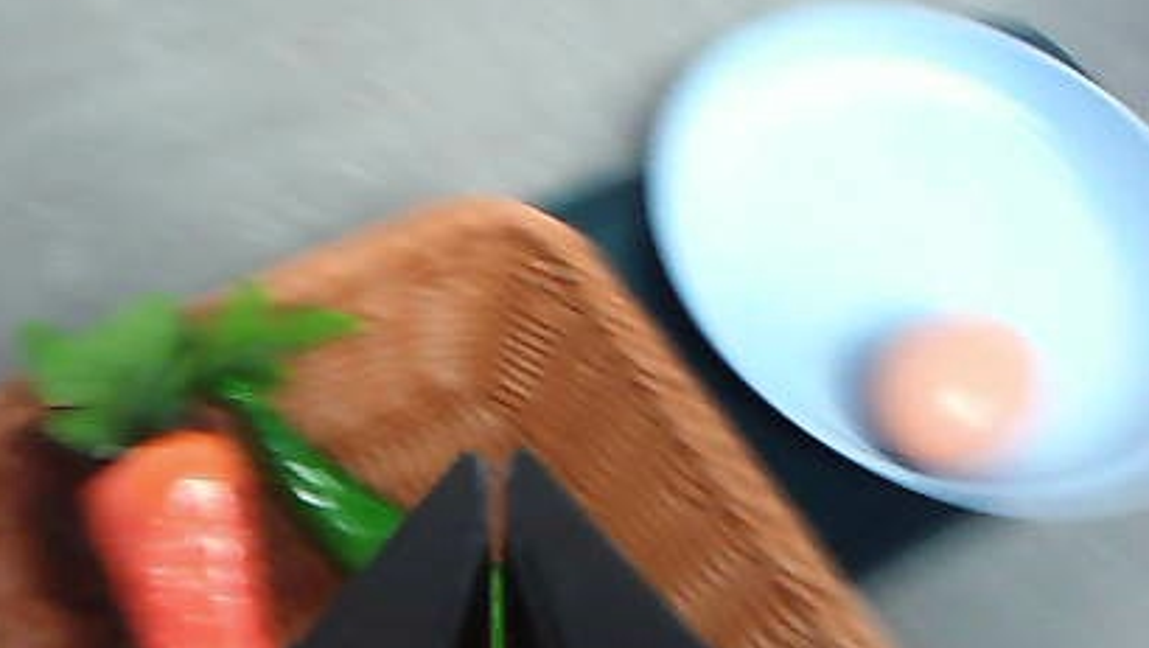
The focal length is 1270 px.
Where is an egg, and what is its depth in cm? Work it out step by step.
Position in the image: (954, 382)
Opposite edges: (870, 396), (1038, 396)
Apparent size = 1038 − 870 = 168 px
Physical size ≈ 5.2 cm
Distance = focal length × physical size / apparent size = 1270 × 5.2 / 168 = 39.3 cm
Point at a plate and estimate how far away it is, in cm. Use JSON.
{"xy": [872, 166], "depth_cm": 50.5}
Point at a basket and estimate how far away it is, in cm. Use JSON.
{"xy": [505, 340], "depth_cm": 40.7}
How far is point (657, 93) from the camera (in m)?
0.52
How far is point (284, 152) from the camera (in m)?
0.49
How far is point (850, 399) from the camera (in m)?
0.44
